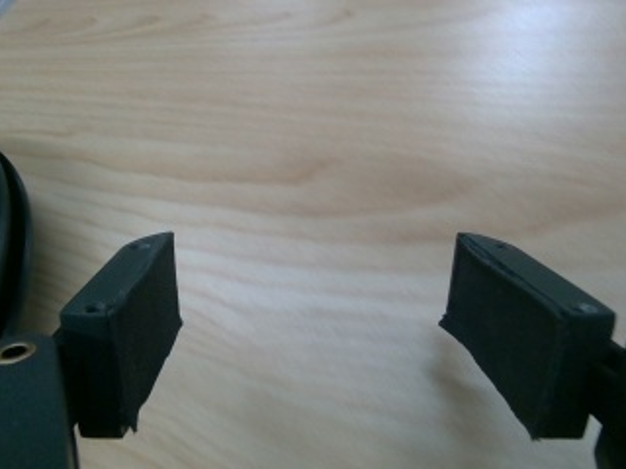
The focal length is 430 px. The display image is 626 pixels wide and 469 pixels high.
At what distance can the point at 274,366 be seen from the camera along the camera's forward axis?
0.428ft

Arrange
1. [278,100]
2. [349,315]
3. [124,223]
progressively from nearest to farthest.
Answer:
1. [349,315]
2. [124,223]
3. [278,100]

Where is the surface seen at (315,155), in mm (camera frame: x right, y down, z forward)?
(1, -32, 171)

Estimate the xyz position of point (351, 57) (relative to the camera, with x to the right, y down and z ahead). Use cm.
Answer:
(1.7, -8.1, 19.6)

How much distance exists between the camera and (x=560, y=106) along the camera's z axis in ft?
0.538

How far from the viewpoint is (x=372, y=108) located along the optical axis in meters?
0.179

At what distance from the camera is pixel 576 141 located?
156 millimetres

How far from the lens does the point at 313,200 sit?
160 millimetres

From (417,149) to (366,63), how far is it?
5.4cm

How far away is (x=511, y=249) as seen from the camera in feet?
0.302

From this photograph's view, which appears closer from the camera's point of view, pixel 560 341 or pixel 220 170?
pixel 560 341

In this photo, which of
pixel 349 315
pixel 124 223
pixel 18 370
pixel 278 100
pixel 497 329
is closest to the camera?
pixel 18 370

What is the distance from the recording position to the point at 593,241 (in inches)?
5.40

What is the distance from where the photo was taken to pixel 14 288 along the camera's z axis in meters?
0.123

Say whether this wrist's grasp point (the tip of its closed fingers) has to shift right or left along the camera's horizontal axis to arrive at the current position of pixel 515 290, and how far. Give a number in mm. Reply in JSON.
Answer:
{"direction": "right", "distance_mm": 37}

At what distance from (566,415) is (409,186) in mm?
95

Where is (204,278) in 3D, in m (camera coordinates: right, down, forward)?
(-0.039, 0.016, 0.150)

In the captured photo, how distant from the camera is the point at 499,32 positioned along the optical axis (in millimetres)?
188

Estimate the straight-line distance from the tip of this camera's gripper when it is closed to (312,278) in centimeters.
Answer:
3.2

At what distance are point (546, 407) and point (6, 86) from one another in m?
0.299

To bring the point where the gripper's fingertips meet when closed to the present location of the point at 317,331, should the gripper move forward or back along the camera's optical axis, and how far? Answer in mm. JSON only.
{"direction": "forward", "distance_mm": 21}

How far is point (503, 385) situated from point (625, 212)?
9.0cm

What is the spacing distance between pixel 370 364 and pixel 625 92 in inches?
5.32

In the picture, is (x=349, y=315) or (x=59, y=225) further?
(x=59, y=225)

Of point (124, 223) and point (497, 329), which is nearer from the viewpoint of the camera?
point (497, 329)

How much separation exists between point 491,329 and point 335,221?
0.249 ft

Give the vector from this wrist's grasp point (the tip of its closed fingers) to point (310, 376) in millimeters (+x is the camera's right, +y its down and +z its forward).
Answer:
(-1, 34, 15)
